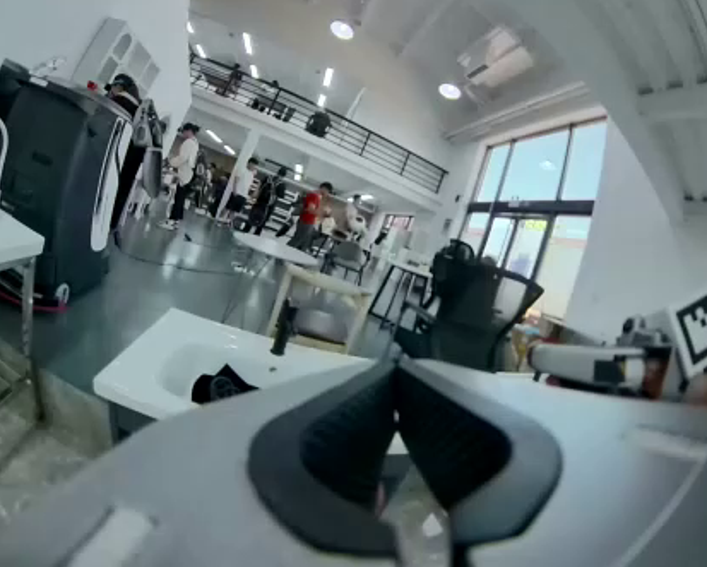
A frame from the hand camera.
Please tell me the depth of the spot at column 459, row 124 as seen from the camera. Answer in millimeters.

~5809 mm.

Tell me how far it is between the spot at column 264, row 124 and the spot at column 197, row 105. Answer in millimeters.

~1745 mm.

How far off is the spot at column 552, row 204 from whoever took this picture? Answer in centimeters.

~370.6 cm.

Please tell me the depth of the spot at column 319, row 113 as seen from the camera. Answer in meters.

~5.616 m.

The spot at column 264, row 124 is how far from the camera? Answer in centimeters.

~522.0 cm.

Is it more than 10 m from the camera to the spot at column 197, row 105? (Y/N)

N.

